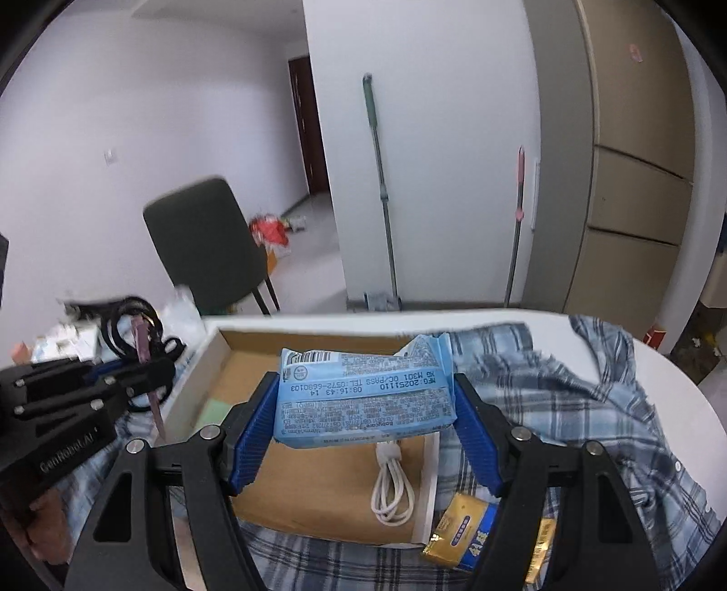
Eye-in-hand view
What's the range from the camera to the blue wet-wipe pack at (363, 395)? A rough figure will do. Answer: It's about 97 mm away.
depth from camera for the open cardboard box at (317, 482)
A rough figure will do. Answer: It's 192 mm away.
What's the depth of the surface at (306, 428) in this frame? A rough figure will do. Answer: About 92 mm.
